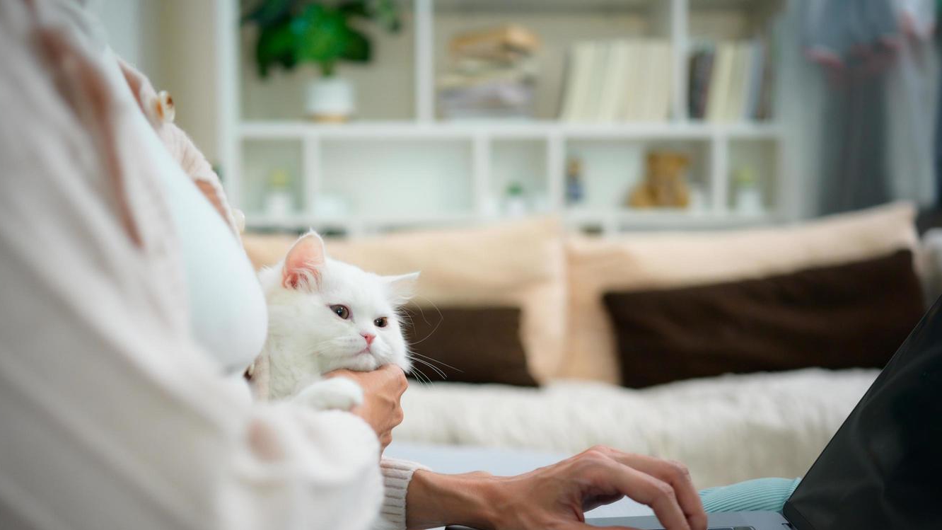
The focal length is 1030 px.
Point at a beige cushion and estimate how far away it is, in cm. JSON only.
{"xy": [706, 268], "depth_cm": 139.9}
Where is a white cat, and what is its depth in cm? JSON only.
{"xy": [329, 338], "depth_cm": 75.6}
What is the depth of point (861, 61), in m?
1.624
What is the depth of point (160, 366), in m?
0.464
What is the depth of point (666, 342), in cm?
131.3
